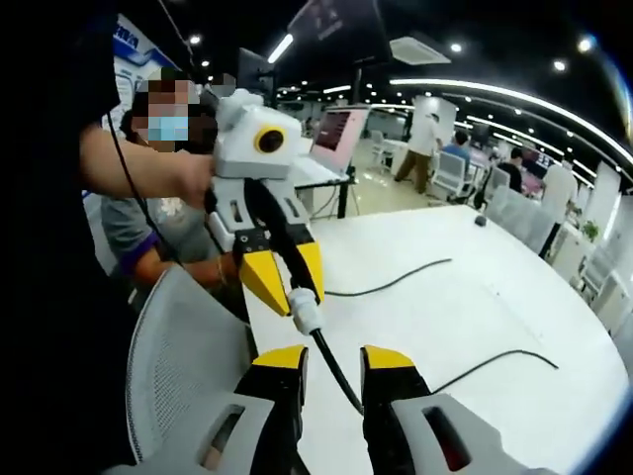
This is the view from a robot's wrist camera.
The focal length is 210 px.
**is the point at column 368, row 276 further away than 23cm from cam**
Yes.

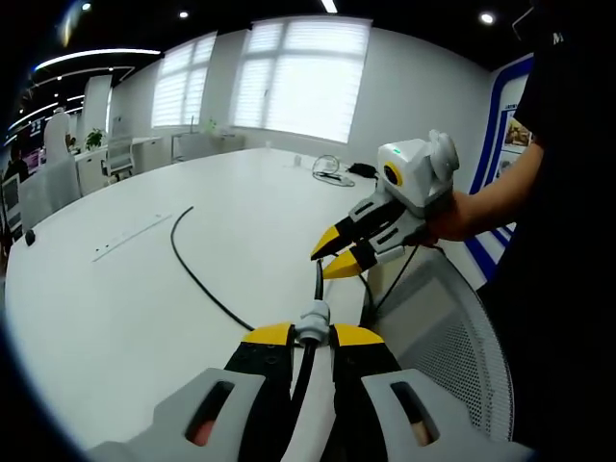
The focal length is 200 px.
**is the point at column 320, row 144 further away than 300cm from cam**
No.

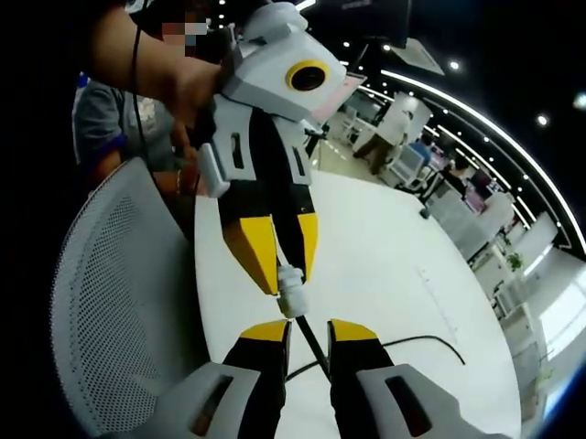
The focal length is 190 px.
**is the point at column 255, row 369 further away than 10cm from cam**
No.

